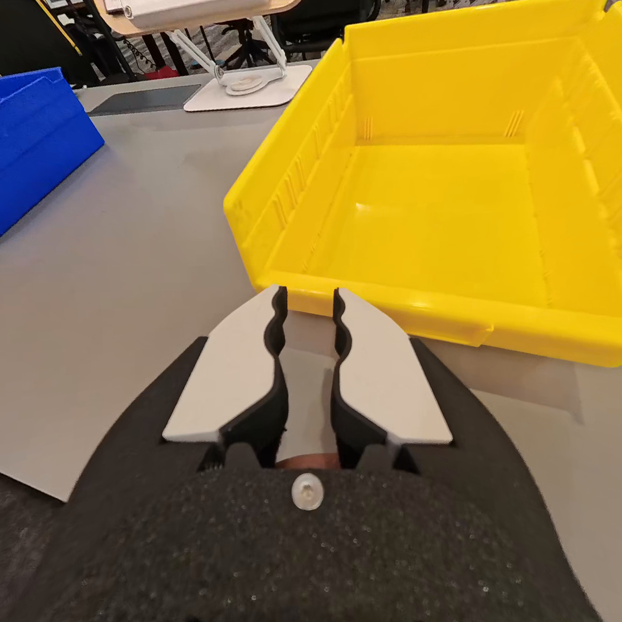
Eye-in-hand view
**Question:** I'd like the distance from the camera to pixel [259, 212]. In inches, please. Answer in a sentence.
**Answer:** Pixel [259, 212] has a depth from the camera of 6.4 inches.

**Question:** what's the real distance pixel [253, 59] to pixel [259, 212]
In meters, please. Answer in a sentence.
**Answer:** In the real scene, pixel [253, 59] and pixel [259, 212] are separated by 3.398 meters, point to point.

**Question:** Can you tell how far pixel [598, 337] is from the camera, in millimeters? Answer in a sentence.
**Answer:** The distance between the lens and pixel [598, 337] is 120 millimeters.

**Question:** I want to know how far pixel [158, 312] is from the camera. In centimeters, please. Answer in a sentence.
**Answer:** Pixel [158, 312] appears at a camera distance of 24.2 centimeters.

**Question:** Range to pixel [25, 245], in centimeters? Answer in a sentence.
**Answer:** The estimated depth of pixel [25, 245] from the camera is 34.0 centimeters.

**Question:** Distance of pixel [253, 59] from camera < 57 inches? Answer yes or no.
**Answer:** No.

